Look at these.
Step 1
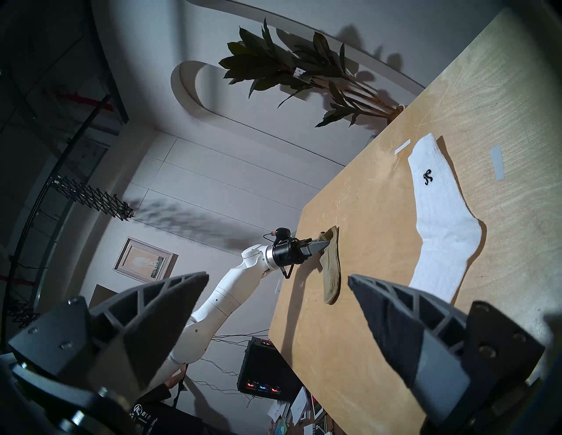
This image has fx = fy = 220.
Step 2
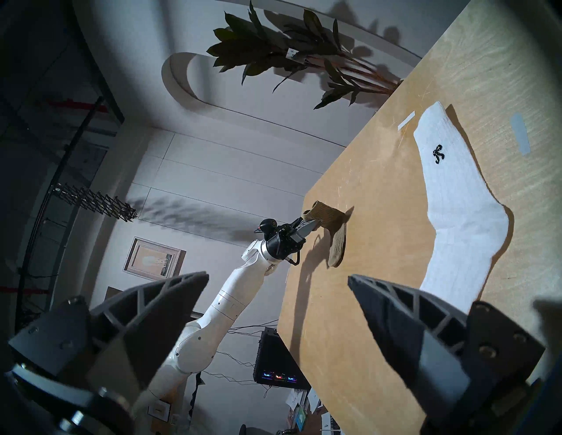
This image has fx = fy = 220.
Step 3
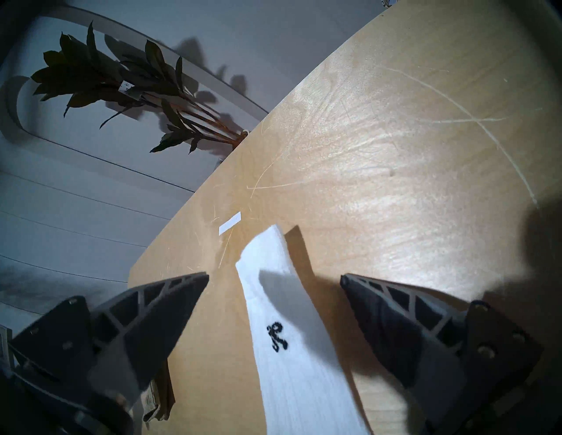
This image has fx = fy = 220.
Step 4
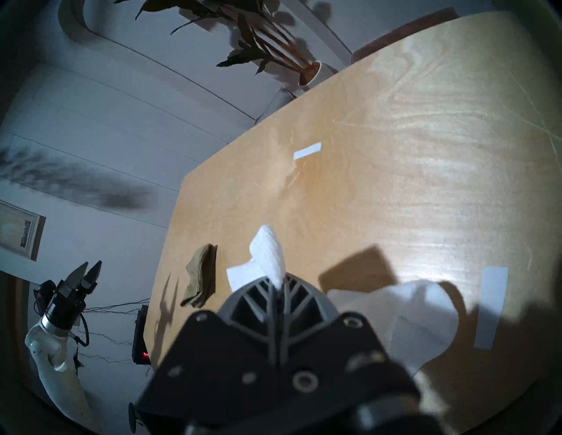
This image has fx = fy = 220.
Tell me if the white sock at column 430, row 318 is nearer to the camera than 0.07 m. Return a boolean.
False
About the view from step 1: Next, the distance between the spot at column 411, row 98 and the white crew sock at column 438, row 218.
Approximately 1.723 m.
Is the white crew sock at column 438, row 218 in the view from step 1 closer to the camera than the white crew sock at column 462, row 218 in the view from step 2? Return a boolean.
False
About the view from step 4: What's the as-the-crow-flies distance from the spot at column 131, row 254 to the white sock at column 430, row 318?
Approximately 2.395 m.
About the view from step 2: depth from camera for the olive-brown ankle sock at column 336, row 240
Approximately 0.496 m.
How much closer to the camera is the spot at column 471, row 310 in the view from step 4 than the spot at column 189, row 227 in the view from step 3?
0.226 m.
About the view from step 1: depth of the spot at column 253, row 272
Approximately 0.637 m.
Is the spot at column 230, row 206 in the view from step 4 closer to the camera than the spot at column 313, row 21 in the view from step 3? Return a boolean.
True
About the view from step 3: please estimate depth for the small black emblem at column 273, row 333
Approximately 0.131 m.
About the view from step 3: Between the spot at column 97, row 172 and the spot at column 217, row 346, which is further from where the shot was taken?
The spot at column 97, row 172.
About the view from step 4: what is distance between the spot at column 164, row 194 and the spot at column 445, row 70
Approximately 2.429 m.
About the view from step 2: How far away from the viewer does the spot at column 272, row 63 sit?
Approximately 1.317 m.
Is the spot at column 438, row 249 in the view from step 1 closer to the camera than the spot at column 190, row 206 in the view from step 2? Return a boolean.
True
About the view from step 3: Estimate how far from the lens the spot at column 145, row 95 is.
Approximately 1.140 m.
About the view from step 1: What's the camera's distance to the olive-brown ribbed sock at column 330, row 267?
Approximately 0.520 m.
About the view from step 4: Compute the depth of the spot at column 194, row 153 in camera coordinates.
Approximately 2.388 m.
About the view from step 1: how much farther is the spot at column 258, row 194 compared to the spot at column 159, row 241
Approximately 0.437 m.
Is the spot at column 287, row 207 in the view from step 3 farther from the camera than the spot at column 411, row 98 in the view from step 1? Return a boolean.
False
